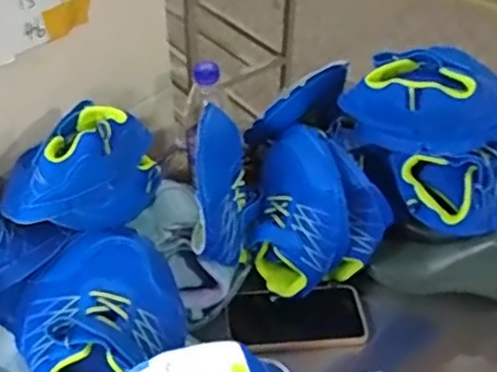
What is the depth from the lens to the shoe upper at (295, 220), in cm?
73.4
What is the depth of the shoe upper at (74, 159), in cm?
63.0
